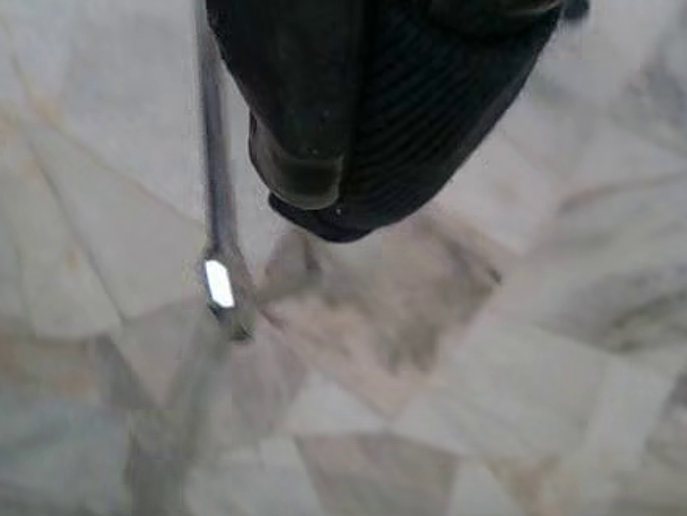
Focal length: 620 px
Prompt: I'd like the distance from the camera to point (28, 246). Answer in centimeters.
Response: 85.7

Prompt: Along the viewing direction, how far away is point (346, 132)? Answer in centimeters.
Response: 7.0

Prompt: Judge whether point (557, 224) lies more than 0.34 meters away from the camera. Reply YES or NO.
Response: YES

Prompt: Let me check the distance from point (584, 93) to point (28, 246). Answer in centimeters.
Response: 74.6

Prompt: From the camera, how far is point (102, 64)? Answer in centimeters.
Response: 71.7

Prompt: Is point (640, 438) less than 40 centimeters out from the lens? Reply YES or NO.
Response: NO

